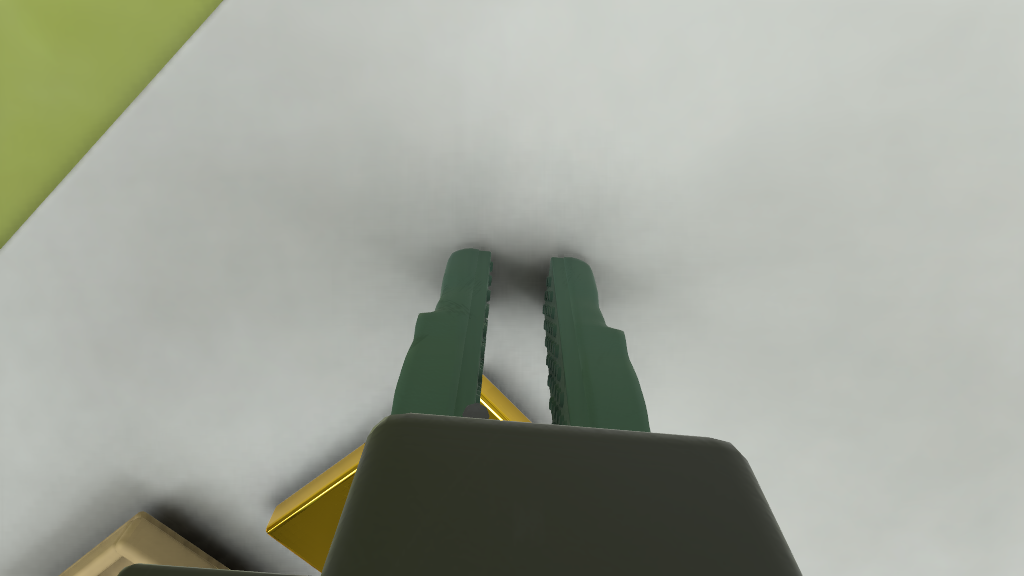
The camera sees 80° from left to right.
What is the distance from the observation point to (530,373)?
0.183 metres

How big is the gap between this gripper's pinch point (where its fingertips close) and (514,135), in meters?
0.040

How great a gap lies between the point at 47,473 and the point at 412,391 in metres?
0.173

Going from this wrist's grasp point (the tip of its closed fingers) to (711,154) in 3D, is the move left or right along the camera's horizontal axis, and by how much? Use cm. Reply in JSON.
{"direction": "right", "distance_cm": 4.8}

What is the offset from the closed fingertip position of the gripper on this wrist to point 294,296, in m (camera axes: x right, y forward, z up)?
(-0.063, 0.004, -0.004)

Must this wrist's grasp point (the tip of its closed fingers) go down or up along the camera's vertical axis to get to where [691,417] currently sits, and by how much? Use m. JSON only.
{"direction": "down", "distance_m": 0.042}

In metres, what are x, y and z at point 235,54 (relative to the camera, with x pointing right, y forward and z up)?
(-0.065, 0.144, 0.055)

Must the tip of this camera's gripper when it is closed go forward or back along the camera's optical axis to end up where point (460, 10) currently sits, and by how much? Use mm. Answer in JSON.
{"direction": "back", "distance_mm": 29}

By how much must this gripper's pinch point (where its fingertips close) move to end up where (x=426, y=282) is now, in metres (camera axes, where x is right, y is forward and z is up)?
(-0.026, 0.001, 0.000)

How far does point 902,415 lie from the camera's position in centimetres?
18.9

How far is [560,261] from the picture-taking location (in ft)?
0.532

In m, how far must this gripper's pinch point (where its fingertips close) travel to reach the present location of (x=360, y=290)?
0.044

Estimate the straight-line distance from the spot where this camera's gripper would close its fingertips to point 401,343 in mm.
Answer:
40

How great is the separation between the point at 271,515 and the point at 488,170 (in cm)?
14.2

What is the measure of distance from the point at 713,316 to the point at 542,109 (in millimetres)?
76

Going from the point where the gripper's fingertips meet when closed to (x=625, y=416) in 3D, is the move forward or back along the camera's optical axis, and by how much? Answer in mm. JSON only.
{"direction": "back", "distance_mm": 65}

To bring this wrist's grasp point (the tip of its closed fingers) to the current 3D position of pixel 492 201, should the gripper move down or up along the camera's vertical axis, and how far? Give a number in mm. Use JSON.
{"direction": "up", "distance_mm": 21}

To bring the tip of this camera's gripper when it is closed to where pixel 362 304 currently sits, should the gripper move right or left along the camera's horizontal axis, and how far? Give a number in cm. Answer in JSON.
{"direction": "left", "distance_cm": 4.4}

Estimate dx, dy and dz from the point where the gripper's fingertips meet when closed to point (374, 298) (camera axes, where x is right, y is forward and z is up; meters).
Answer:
(-0.041, 0.004, -0.005)

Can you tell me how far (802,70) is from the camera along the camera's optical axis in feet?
0.475
